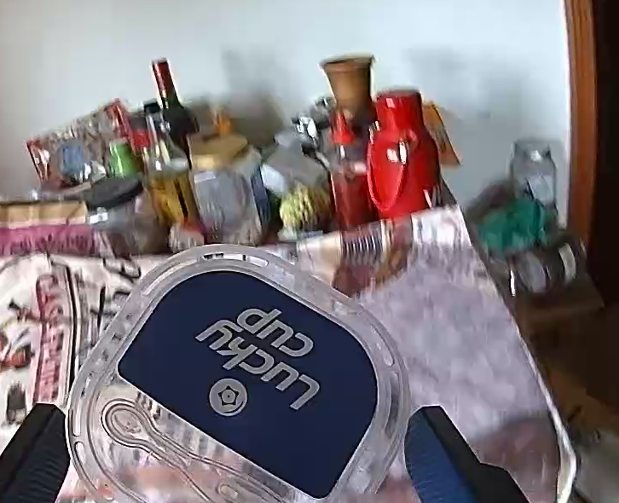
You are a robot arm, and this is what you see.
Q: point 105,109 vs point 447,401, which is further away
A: Point 105,109
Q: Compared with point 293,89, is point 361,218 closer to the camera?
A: Yes
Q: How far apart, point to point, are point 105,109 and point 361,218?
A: 22.7 inches
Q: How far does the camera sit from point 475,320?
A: 22.2 inches
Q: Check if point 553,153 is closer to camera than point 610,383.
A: No
